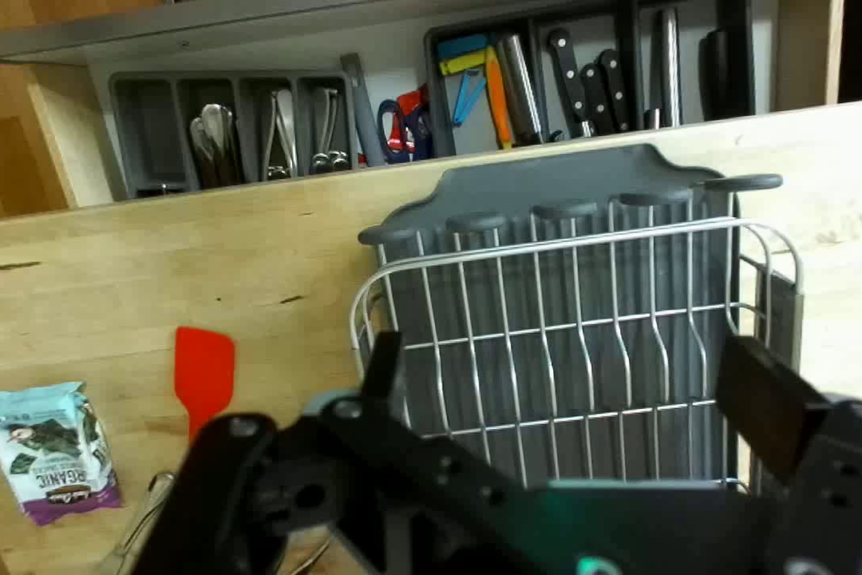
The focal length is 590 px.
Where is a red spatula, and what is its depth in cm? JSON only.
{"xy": [205, 348], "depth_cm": 55.1}
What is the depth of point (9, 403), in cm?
53.4
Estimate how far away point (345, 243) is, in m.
0.521
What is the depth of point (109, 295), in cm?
53.8
